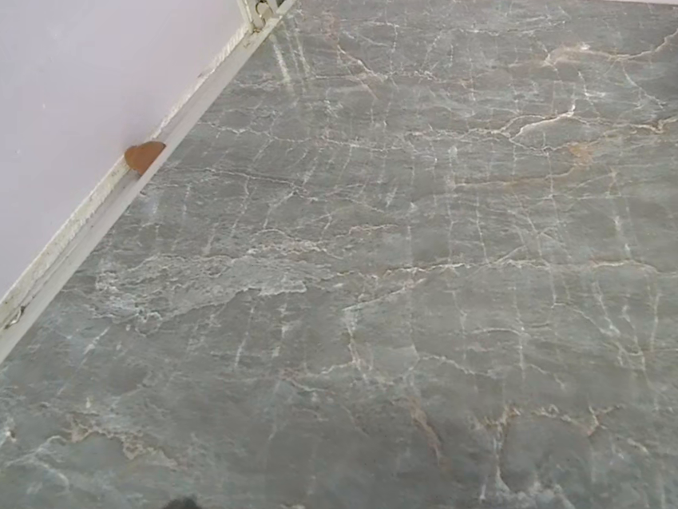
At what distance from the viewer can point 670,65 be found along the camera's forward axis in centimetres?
27.9

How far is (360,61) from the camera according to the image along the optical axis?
34.0 cm

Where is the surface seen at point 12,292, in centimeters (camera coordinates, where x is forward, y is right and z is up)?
(32.8, -16.3, -1.7)

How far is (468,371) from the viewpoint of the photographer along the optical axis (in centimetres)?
19.9

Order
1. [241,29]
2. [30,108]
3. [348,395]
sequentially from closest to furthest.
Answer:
[348,395] < [30,108] < [241,29]

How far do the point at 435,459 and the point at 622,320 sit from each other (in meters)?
0.09

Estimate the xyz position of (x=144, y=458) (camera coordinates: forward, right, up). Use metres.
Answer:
(0.212, -0.064, -0.066)

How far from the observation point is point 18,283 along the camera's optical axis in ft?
1.09

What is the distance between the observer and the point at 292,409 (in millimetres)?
209

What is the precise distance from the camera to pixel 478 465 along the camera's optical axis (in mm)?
179

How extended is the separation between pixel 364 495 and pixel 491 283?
0.298 feet

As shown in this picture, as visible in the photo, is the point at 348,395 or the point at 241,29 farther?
the point at 241,29

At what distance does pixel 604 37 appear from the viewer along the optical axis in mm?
309

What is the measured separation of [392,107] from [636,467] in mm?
213

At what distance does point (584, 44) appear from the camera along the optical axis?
0.31 meters

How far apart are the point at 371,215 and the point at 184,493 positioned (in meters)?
0.13

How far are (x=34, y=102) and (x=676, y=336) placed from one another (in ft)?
1.12

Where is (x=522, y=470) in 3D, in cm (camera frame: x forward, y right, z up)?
(17.4, 6.2, -6.7)

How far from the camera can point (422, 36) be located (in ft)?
1.13

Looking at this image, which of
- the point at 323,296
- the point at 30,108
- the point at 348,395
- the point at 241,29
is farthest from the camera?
the point at 241,29

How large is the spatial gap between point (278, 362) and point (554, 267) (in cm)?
11.9

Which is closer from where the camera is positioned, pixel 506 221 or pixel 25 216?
pixel 506 221

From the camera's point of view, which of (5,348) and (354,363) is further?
(5,348)
